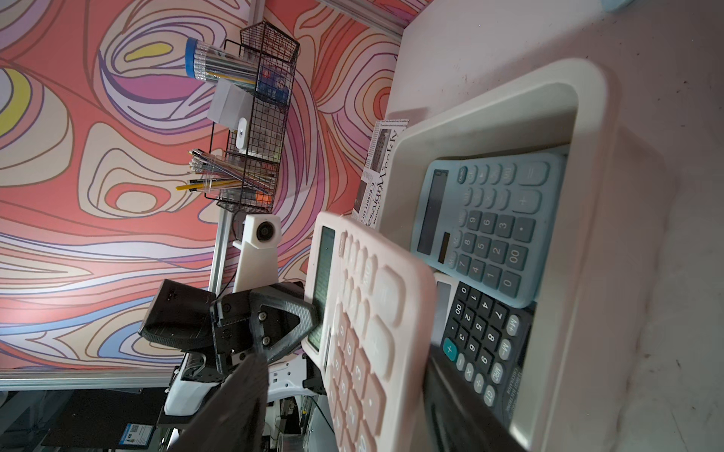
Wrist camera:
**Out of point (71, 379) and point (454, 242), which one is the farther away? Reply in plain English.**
Between point (71, 379) and point (454, 242), the object deeper in the scene is point (71, 379).

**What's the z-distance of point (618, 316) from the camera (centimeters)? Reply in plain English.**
From the lens, point (618, 316) is about 17.4 cm away.

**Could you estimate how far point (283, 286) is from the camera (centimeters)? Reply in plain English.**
Point (283, 286) lies at roughly 25.4 cm from the camera.

